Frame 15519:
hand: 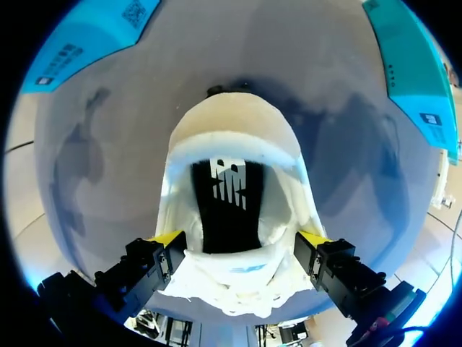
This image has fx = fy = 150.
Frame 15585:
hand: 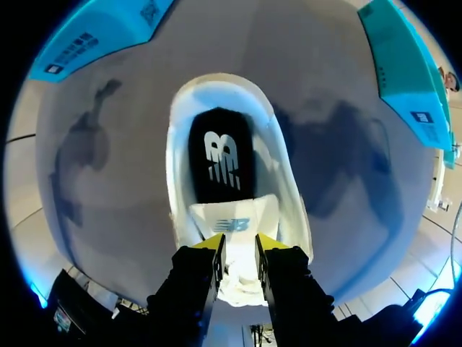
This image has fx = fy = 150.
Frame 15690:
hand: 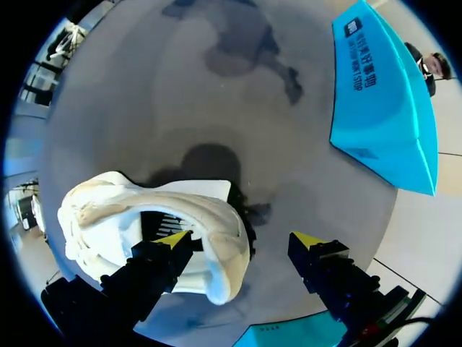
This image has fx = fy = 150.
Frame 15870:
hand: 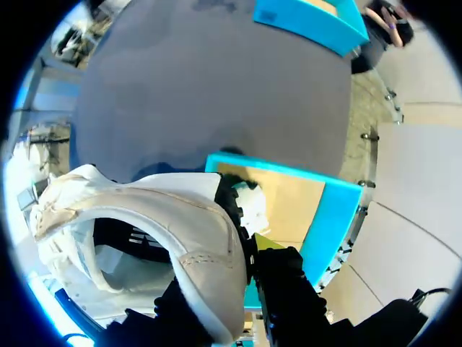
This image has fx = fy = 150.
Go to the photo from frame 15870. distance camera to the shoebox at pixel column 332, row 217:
313 millimeters.
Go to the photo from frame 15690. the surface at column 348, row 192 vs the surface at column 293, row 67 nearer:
The surface at column 293, row 67.
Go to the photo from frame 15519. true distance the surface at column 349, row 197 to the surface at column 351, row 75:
183 millimeters.
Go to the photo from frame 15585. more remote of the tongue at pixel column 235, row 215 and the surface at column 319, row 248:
The surface at column 319, row 248.
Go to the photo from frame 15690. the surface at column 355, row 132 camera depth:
148 millimeters.
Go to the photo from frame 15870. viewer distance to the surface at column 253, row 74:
305 millimeters.
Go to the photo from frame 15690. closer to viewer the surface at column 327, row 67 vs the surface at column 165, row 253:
The surface at column 165, row 253.
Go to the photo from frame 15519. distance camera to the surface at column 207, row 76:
136 millimeters.
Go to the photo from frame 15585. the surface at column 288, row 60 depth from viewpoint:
152 millimeters.
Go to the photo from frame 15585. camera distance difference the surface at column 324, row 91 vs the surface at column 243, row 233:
56 millimeters.
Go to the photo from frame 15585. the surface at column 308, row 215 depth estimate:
206 millimeters.
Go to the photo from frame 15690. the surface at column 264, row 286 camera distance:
211 millimeters.
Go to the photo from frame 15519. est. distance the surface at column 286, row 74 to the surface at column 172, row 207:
173 millimeters.
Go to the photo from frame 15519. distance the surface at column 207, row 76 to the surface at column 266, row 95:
68 millimeters.
